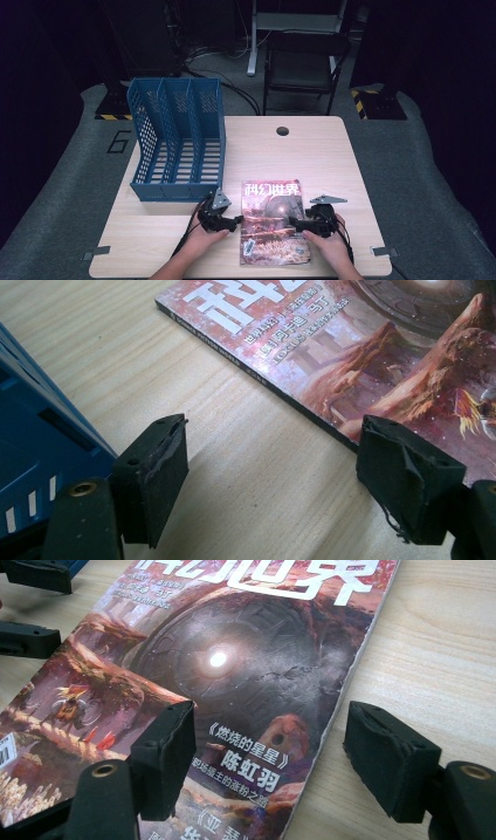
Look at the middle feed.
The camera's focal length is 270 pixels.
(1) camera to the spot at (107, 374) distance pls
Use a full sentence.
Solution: The image puts the spot at (107, 374) at a depth of 13.1cm.
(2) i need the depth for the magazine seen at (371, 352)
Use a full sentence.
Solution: The camera sees the magazine seen at (371, 352) at a depth of 12.7cm.
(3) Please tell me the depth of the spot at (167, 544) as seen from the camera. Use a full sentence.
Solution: In camera coordinates, the spot at (167, 544) has a depth of 9.3cm.
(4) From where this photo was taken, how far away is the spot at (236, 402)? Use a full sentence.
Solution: The scene depth at the spot at (236, 402) is 12.2cm.
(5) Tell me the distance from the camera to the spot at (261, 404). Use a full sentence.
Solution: Seen from the camera, the spot at (261, 404) lies at a depth of 12.1cm.
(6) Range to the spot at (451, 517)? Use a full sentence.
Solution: The estimated depth of the spot at (451, 517) from the camera is 6.4cm.
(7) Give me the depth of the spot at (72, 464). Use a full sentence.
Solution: The camera is separated from the spot at (72, 464) by 8.3cm.
